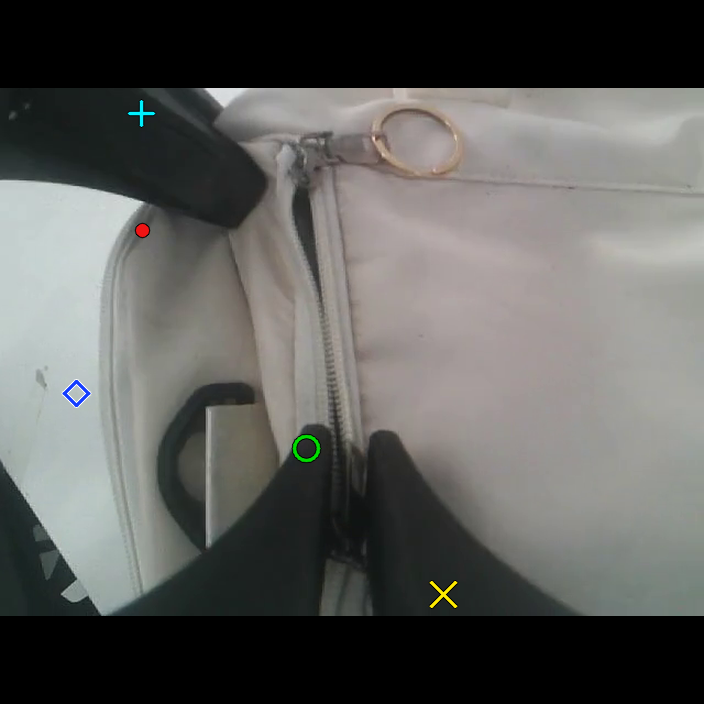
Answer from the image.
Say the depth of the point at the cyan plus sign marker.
16 cm
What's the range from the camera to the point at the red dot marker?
19 cm
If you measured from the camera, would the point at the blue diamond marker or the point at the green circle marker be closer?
The point at the green circle marker
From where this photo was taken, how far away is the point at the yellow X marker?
6 cm
